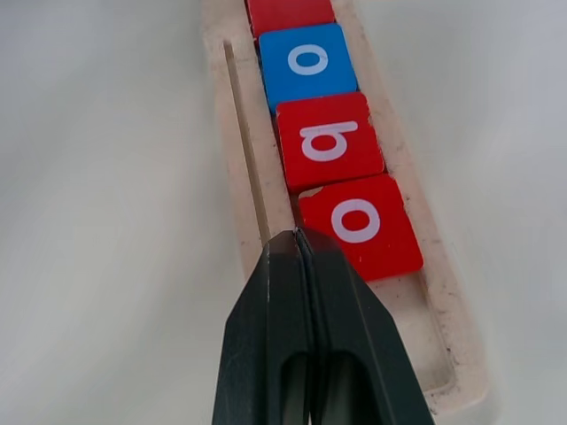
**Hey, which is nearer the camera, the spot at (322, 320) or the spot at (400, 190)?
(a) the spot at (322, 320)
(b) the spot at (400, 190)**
a

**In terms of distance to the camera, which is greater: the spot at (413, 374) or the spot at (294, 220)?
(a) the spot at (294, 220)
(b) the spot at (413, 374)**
a

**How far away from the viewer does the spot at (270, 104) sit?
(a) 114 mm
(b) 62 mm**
a

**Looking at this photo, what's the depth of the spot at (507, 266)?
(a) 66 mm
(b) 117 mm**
b

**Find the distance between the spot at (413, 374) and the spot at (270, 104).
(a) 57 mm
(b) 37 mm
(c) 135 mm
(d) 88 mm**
d

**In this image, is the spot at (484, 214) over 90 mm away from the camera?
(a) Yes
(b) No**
a

